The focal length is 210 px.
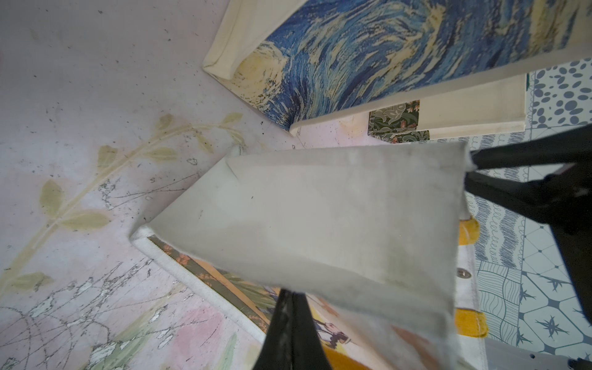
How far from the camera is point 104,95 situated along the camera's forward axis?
179 mm

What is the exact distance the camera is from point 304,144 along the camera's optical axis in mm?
344

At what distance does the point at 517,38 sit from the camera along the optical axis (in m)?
0.137

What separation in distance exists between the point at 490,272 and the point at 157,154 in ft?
2.829

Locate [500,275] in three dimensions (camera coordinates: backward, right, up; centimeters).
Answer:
(-59.0, 59.4, -25.6)

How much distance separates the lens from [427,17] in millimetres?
161

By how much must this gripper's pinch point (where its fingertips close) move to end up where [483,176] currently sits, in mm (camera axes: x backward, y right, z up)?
(-19, 105, 52)

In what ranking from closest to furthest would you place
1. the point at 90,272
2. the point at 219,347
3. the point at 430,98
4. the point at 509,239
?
1. the point at 90,272
2. the point at 219,347
3. the point at 430,98
4. the point at 509,239

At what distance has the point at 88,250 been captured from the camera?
0.581ft

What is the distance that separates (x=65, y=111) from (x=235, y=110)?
0.148m

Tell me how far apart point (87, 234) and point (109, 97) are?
0.112m

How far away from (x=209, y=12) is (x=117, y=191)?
202 millimetres

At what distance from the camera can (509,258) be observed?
57.4cm

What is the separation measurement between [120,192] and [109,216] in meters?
0.021

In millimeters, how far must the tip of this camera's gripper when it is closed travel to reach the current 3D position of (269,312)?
234

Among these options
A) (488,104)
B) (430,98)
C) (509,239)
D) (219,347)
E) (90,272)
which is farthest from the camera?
(509,239)

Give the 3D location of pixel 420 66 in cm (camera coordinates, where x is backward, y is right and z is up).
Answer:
(-17.8, 11.0, 9.1)

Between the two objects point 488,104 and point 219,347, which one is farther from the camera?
point 488,104

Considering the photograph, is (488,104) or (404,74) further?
(488,104)

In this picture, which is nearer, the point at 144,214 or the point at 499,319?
the point at 144,214

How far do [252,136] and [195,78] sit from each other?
0.088m

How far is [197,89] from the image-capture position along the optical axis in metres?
0.228

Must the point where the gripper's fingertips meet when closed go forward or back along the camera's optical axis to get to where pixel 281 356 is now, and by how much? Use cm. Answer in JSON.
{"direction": "back", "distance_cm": 3.6}

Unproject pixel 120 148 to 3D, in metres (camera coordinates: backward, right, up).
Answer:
(-0.187, -0.154, 0.027)

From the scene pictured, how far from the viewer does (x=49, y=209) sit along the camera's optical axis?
0.161 meters

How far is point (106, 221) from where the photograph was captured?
183 mm

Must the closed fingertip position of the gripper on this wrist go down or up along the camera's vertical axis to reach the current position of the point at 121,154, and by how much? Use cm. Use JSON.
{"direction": "up", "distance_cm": 7.2}
